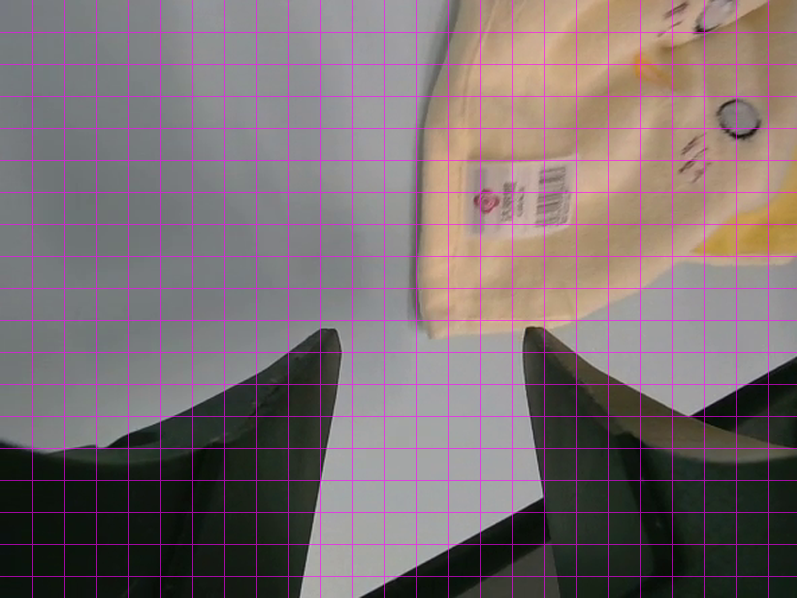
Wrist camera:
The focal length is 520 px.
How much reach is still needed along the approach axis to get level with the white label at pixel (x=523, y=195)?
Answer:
66 mm.
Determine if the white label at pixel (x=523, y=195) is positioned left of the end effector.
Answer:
No.
